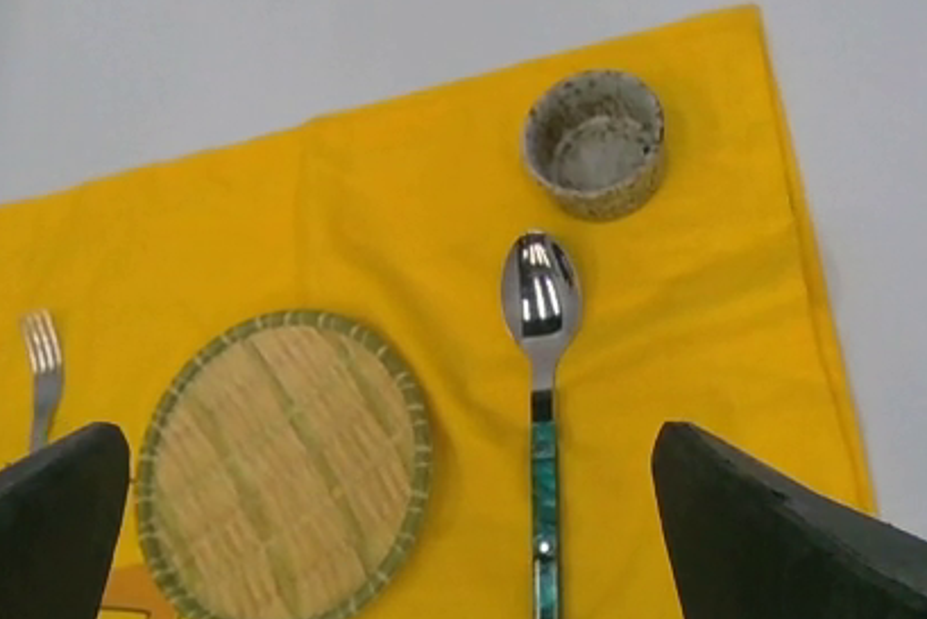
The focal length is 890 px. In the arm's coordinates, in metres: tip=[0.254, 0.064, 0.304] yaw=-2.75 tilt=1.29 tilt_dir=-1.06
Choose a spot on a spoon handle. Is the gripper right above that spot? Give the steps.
Spoon handle: at (542, 416)
Where the gripper would land: (642, 597)
Gap right in the image ~ -0.040 m
Gap up in the image ~ 0.087 m
Image right, in the arm's axes = (cos(yaw), sin(yaw)) = (cos(-2.75), sin(-2.75)) = (-0.924, -0.382)
Image up, in the arm's axes = (-sin(yaw), cos(yaw)) = (0.382, -0.924)
Move = gap right * image right + gap up * image up = -0.040 * (-0.924, -0.382) + 0.087 * (0.382, -0.924) = (0.070, -0.065) m
Goal = tip + move = (0.254, 0.064) + (0.070, -0.065) = (0.324, -0.001) m
Distance to move = sqrt(0.070**2 + (-0.065)**2) = 0.096 m
Lined up (within 0.02 m)? 0.096 >= 0.02, so no
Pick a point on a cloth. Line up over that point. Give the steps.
Cloth: at (381, 212)
Where the gripper would land: (642, 597)
Gap right in the image ~ -0.128 m
Gap up in the image ~ 0.220 m
Image right, in the arm's axes = (cos(yaw), sin(yaw)) = (cos(-2.75), sin(-2.75)) = (-0.924, -0.382)
Image up, in the arm's axes = (-sin(yaw), cos(yaw)) = (0.382, -0.924)
Move = gap right * image right + gap up * image up = -0.128 * (-0.924, -0.382) + 0.220 * (0.382, -0.924) = (0.202, -0.154) m
Goal = tip + move = (0.254, 0.064) + (0.202, -0.154) = (0.456, -0.090) m
Distance to move = sqrt(0.202**2 + (-0.154)**2) = 0.254 m
Lined up to begin with (within 0.02 m)? 0.254 >= 0.02, so no
